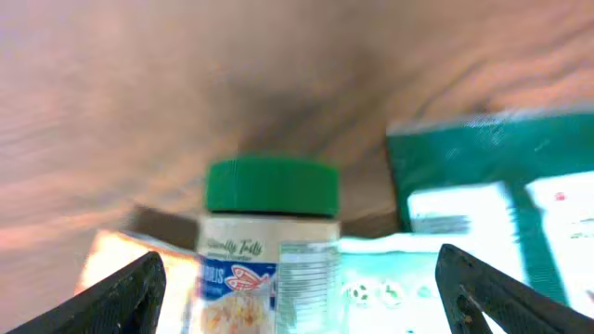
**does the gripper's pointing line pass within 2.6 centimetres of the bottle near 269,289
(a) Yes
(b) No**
(a) Yes

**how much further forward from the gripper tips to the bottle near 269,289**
0.007 metres

